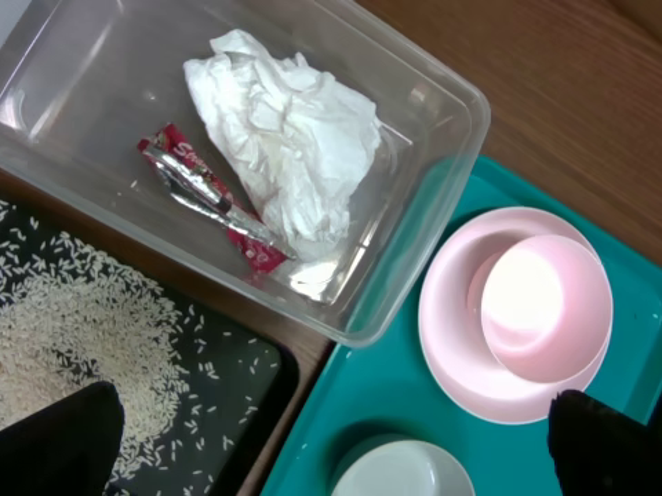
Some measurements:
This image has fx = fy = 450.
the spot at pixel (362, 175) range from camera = 13.9 inches
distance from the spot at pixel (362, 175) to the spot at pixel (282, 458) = 9.2 inches
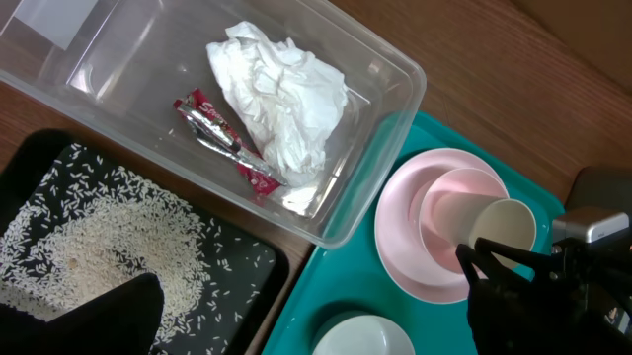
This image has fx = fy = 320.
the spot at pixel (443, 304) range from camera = 15.9 inches
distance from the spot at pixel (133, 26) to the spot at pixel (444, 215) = 15.0 inches
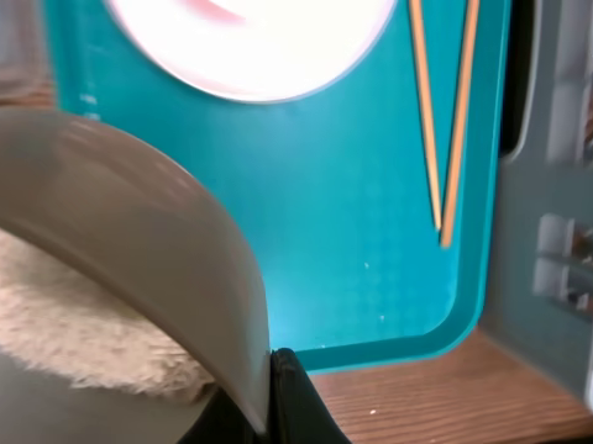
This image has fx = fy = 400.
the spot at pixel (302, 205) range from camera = 11.8 inches
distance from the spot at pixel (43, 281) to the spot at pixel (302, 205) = 7.9 inches
